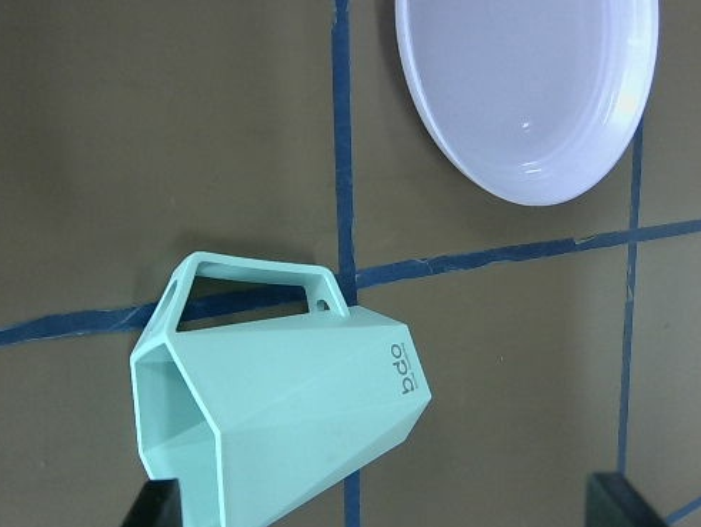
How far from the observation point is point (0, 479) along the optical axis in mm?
249

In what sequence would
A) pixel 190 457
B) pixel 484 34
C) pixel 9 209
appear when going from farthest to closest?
pixel 484 34
pixel 190 457
pixel 9 209

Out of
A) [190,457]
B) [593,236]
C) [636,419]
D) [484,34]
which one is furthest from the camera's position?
[636,419]

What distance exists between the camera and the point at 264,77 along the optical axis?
0.29 meters

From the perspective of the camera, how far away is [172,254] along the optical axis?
0.912 ft

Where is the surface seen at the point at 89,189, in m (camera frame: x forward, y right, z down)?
(0.255, -0.102, -0.029)

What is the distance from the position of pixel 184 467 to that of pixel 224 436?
0.263 ft

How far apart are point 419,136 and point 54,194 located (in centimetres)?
18.3

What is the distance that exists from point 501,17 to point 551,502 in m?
0.32

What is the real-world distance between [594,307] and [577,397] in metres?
0.06

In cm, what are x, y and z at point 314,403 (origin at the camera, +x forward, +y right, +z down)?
(24.7, -1.3, 5.2)

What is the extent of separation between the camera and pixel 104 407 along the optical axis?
26.9 centimetres

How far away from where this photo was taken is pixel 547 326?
0.43 metres

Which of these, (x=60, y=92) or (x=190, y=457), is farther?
(x=190, y=457)

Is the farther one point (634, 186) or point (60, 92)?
point (634, 186)

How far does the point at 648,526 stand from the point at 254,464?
0.451 ft

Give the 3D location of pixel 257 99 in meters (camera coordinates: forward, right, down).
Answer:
(0.291, -0.041, -0.073)

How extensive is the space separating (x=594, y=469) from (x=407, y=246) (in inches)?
9.75

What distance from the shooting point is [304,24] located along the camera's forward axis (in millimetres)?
299

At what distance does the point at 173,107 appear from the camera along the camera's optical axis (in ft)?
0.89

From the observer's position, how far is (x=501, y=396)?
412 mm

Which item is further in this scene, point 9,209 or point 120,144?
point 120,144

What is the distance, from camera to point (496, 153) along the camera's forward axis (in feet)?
1.21
